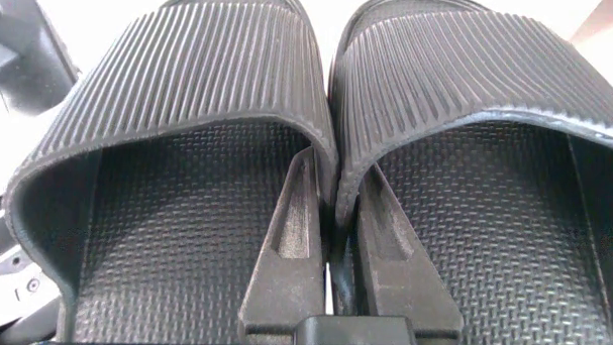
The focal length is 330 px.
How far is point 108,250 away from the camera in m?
0.110

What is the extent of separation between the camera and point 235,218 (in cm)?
11.8

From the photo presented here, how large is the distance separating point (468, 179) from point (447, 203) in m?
0.014

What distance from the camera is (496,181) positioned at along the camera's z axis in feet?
0.409

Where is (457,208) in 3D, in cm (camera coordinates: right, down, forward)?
(5.6, 1.3, 12.0)

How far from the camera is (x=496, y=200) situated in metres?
0.122

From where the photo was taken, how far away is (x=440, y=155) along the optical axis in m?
0.124

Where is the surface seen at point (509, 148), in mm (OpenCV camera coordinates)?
(77, -9, 124)

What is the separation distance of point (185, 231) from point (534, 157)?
0.431 feet

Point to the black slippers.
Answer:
(189,95)

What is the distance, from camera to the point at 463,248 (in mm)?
113

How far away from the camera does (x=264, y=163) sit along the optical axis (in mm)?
125

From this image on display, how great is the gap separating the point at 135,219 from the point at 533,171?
14.8 centimetres

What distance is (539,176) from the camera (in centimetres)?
12.4

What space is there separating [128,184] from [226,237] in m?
0.043
